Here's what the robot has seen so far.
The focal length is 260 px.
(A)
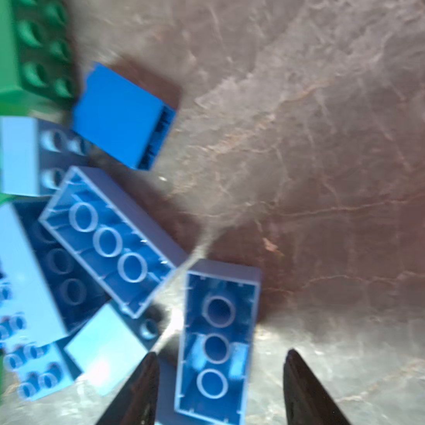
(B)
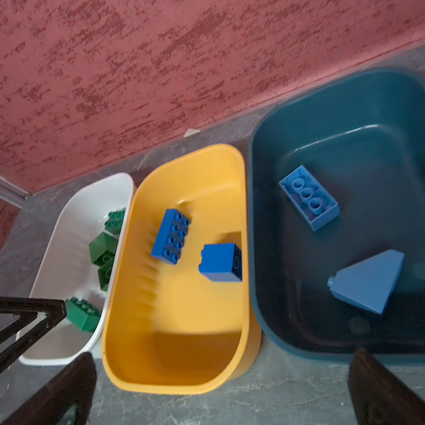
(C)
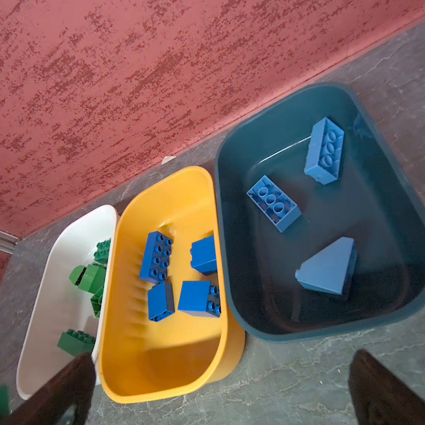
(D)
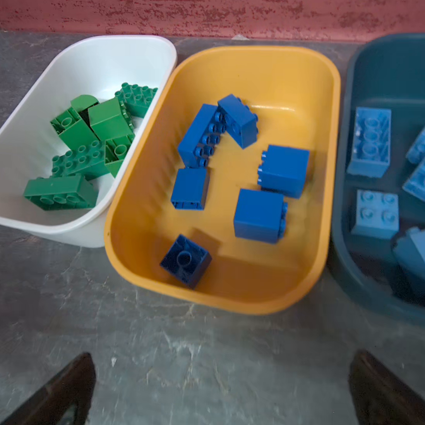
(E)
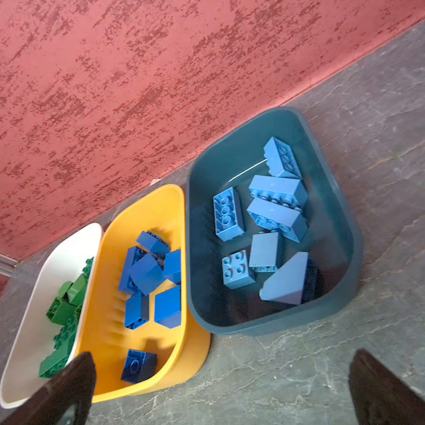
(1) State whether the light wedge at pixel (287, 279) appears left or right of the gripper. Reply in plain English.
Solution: Relative to my fingers, the light wedge at pixel (287, 279) is on my right.
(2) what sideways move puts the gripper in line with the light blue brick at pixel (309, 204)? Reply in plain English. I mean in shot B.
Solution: The left/right displacement of the light blue brick at pixel (309, 204) relative to the tool tip is 9.6 cm right.
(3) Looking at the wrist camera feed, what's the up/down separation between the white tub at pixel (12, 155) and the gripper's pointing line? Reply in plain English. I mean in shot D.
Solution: In the gripper frame, the vertical correction needed to align with the white tub at pixel (12, 155) is 1.9 cm up.
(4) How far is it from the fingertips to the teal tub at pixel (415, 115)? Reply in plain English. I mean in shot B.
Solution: The separation between the fingertips and the teal tub at pixel (415, 115) measures 27.2 cm.
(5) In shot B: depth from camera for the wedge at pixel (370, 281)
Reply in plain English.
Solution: The camera sees the wedge at pixel (370, 281) at a depth of 20.3 cm.
